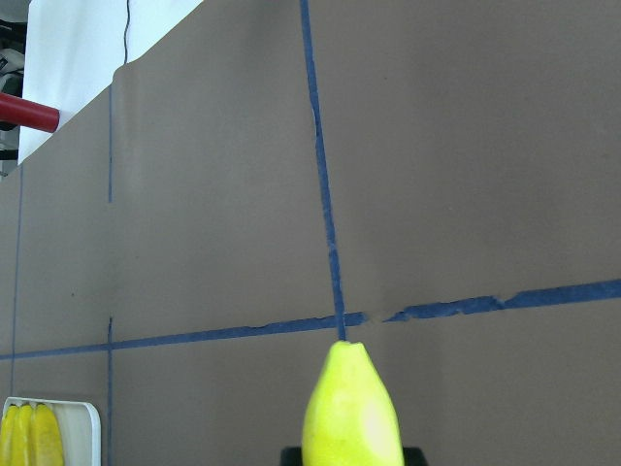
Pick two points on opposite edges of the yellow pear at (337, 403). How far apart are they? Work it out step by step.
Real size ≈ 2.5 cm
Endpoints: (309, 403), (391, 403)
Size in pixels = 391 − 309 = 82 px
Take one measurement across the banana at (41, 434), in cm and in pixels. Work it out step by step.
Real size ≈ 4.3 cm
Endpoints: (30, 434), (60, 434)
Size in pixels = 60 − 30 = 30 px
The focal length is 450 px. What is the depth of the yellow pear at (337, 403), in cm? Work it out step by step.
Distance = focal length × real size ÷ size in pixels = 450 × 2.5 ÷ 82 = 13.7 cm
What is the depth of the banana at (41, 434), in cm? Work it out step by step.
Distance = focal length × real size ÷ size in pixels = 450 × 4.3 ÷ 30 = 64.5 cm
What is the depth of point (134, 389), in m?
0.560
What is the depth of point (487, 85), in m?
0.306
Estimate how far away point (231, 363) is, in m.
0.445
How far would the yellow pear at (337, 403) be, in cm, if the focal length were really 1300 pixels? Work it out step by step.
Distance = focal length × real size ÷ size in pixels = 1300 × 2.5 ÷ 82 = 39.6 cm
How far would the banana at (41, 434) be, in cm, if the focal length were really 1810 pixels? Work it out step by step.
Distance = focal length × real size ÷ size in pixels = 1810 × 4.3 ÷ 30 = 259.4 cm
